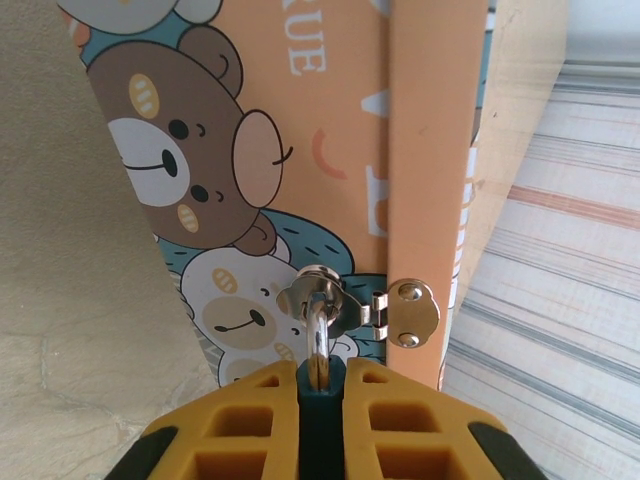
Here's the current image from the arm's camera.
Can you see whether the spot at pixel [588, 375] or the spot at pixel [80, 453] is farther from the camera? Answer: The spot at pixel [588, 375] sits farther back.
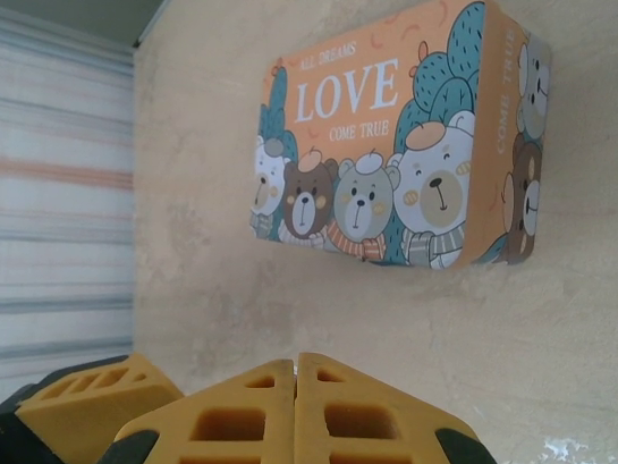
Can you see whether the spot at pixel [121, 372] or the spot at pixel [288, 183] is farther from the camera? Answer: The spot at pixel [288, 183] sits farther back.
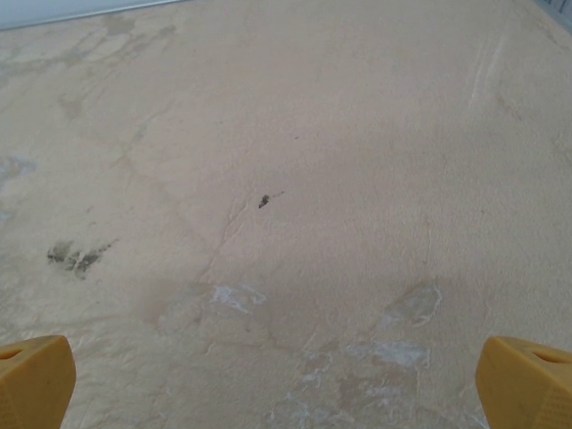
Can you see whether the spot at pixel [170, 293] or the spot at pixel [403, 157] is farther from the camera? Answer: The spot at pixel [403, 157] sits farther back.
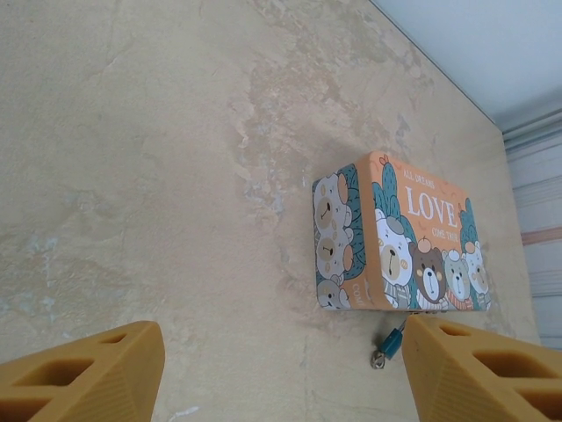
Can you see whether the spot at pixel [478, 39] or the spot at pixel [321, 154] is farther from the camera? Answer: The spot at pixel [478, 39] sits farther back.
